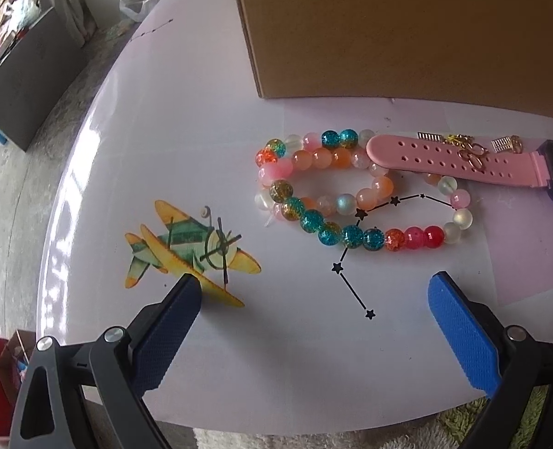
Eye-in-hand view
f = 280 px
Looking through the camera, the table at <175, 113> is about 0.156 m away.
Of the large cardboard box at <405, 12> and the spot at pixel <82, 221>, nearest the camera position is the large cardboard box at <405, 12>.
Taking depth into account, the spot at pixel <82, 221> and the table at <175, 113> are 0.087 m apart.
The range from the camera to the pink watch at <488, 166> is 0.112 m.
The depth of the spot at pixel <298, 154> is 0.129 m.
